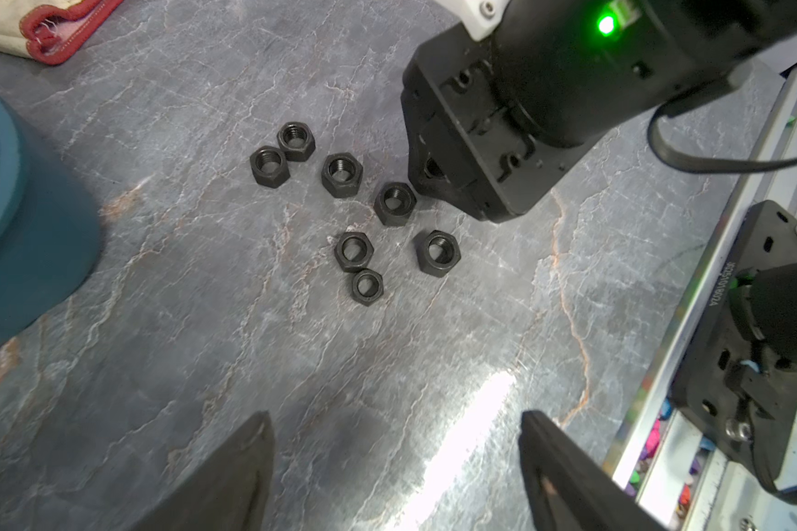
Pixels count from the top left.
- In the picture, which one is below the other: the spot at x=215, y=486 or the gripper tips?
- The spot at x=215, y=486
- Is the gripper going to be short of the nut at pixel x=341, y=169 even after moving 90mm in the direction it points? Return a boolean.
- True
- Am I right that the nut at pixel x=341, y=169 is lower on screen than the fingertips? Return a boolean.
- False
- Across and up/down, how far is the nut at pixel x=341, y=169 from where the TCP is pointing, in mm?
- Left by 34mm, up by 41mm
